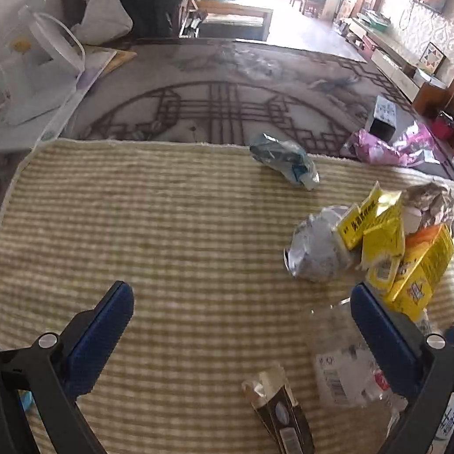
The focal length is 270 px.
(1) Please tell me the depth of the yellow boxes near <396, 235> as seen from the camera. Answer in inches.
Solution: Approx. 8.6 inches
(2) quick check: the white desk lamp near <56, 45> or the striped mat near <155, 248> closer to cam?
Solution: The striped mat
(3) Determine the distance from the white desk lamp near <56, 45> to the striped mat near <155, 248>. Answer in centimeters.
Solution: Approx. 38.4 centimeters
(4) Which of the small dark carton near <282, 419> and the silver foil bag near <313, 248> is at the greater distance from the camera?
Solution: The silver foil bag
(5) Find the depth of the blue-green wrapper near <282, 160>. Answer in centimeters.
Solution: Approx. 29.4 centimeters
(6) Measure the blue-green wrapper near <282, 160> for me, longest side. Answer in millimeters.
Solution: Approx. 88 millimeters
